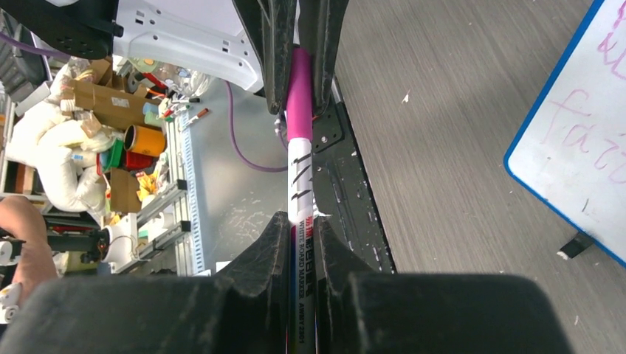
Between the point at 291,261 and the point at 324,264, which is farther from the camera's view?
the point at 291,261

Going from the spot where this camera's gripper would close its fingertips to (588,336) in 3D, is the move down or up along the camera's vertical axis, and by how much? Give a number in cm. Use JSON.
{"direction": "down", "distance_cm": 13.8}

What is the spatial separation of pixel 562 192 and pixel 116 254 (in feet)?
3.384

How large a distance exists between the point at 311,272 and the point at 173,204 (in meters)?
0.864

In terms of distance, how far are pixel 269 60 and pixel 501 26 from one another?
1.341 feet

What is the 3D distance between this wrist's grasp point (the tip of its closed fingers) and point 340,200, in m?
0.388

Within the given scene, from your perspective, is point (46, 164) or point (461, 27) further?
point (46, 164)

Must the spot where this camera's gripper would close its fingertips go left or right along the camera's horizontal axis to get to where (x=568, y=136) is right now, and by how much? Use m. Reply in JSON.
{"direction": "right", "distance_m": 0.233}

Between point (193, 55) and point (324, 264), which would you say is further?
point (193, 55)

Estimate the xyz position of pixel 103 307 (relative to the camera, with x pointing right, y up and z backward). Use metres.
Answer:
(-0.021, -0.013, -0.033)

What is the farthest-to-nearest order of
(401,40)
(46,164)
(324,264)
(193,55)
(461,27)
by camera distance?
(46,164) > (401,40) > (461,27) > (193,55) > (324,264)

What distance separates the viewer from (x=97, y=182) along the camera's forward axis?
9.228ft

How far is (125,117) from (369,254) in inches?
115.87

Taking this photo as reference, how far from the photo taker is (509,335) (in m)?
0.031

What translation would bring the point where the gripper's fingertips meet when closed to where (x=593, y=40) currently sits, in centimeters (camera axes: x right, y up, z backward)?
(21.0, 12.1, -8.1)

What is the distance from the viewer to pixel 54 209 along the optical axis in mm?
3235

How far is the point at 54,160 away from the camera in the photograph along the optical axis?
2756 mm

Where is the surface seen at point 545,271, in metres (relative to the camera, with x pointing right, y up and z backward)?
(0.259, -0.099, -0.346)

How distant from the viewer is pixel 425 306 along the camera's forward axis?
0.108 feet

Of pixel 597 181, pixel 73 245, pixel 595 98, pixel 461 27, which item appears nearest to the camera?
pixel 595 98

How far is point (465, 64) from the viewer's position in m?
0.433

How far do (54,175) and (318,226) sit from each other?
135.60 inches

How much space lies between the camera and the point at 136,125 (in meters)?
2.692

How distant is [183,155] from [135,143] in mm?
2093

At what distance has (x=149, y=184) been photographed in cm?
264.3

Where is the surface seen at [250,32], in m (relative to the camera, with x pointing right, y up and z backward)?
(-0.029, 0.074, -0.158)

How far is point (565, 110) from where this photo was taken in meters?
0.271
